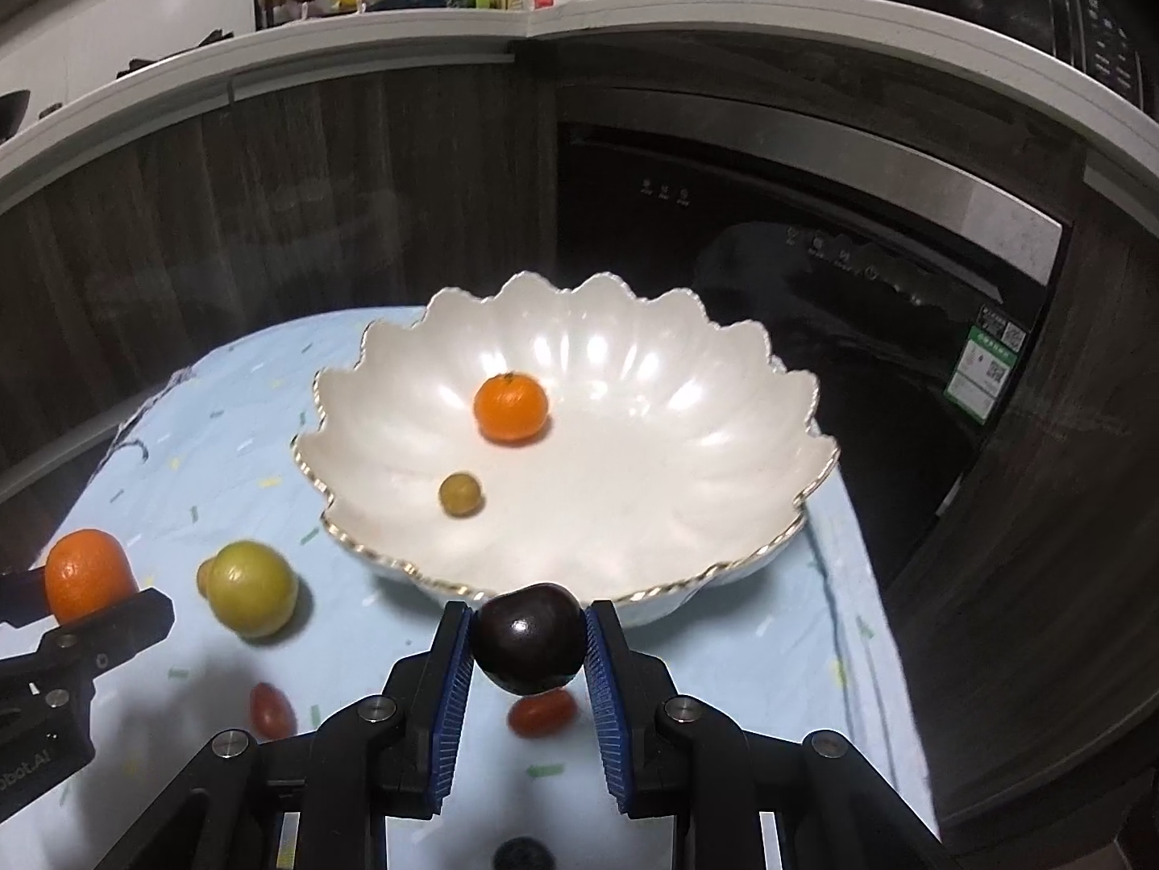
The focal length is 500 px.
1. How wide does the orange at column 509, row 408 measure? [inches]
1.8 in
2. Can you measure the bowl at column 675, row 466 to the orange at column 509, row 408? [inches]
4.1 in
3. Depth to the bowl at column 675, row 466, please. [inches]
11.4 in
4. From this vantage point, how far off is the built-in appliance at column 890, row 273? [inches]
11.2 in
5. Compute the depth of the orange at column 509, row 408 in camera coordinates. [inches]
11.5 in
